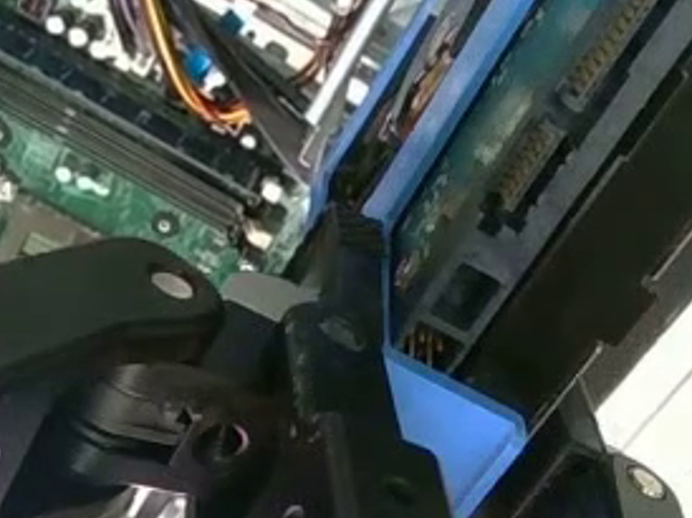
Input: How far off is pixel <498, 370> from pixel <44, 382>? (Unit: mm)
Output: 62 millimetres
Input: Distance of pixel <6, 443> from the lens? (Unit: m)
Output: 0.097 metres
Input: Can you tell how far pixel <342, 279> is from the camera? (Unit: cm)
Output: 13.5 centimetres
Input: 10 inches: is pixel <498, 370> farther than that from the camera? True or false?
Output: false
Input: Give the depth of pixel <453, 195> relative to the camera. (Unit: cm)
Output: 14.1 centimetres
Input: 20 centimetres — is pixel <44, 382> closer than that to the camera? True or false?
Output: true
